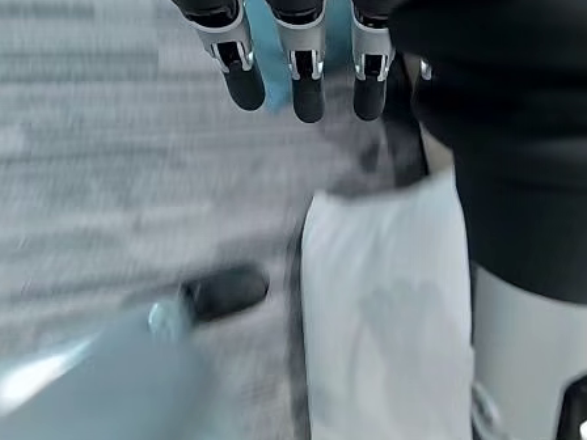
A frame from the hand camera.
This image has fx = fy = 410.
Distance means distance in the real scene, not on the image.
Calculate the distance from point (x=7, y=25) to point (x=329, y=127).
53.1 cm
Calculate the distance from point (x=153, y=233) to point (x=329, y=257).
26.5 cm
Calculate the distance from point (x=570, y=207) to point (x=243, y=305).
58.6 cm
Along the viewing direction, how far away is point (x=329, y=257)?
64.4 cm
depth of point (x=329, y=127)
73.1 cm
